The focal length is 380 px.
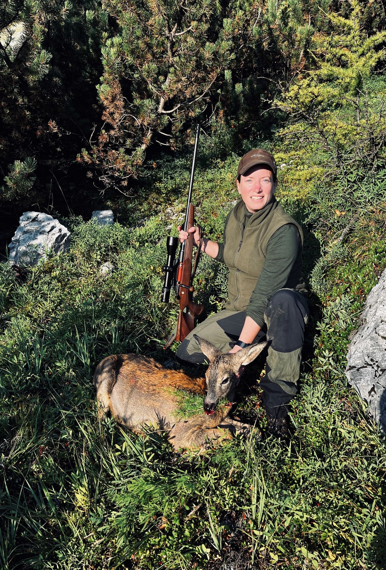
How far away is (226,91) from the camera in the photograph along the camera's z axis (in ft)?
31.8

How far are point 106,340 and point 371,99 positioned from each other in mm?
7805

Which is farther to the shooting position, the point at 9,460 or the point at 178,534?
the point at 9,460

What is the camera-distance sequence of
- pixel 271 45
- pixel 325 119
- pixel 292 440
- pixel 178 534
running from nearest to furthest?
1. pixel 178 534
2. pixel 292 440
3. pixel 325 119
4. pixel 271 45

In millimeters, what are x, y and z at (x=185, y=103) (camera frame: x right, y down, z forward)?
(-163, -4206, 8891)

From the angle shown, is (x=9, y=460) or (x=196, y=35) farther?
(x=196, y=35)

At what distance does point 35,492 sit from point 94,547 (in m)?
0.79

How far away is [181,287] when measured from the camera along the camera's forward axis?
4.56 metres

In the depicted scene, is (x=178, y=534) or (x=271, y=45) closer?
(x=178, y=534)

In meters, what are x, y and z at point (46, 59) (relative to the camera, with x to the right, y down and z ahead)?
(-2.65, -4.09, 6.93)

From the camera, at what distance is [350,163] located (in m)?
5.71

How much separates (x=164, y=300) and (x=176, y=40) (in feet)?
21.3

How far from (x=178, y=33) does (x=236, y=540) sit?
29.3ft

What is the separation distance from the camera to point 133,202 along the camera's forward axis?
363 inches

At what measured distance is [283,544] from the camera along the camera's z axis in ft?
8.05

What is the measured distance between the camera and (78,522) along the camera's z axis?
2777 mm

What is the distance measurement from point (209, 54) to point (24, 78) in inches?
148

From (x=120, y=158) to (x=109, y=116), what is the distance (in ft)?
2.87

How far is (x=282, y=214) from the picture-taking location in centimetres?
385

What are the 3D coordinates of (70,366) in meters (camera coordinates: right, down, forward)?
(-1.35, 0.90, 4.24)

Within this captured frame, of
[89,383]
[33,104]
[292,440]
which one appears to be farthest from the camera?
[33,104]

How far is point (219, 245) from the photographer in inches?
188

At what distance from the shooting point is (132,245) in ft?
23.1
